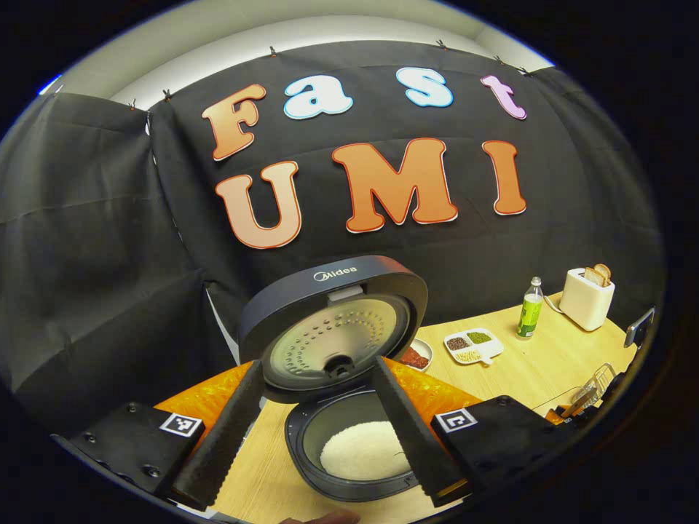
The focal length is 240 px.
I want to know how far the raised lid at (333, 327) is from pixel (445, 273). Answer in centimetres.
63.9 cm
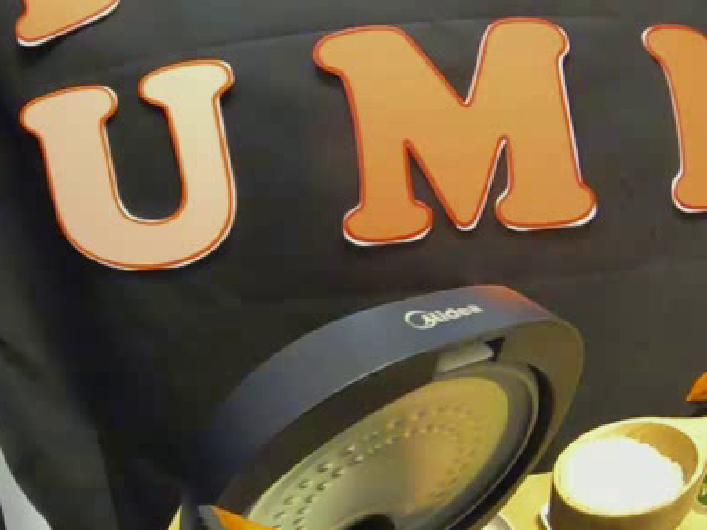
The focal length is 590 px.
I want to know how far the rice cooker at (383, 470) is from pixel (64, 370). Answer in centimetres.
84.3 cm
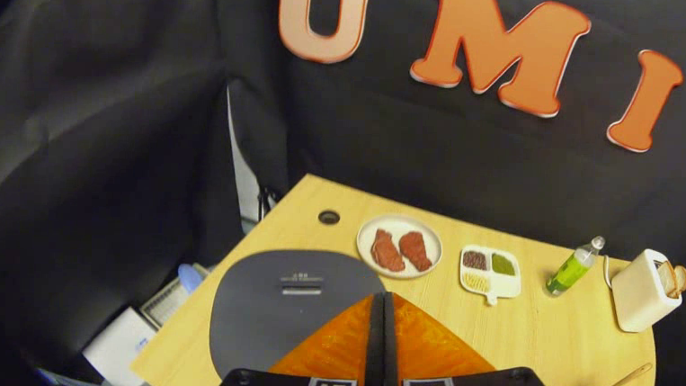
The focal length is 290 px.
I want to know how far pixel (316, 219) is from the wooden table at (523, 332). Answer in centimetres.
59.1 cm
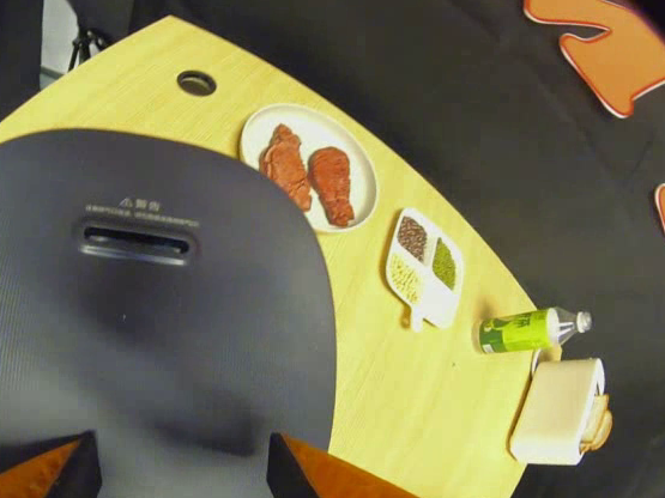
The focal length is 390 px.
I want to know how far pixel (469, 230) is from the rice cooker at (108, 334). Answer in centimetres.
68.7 cm
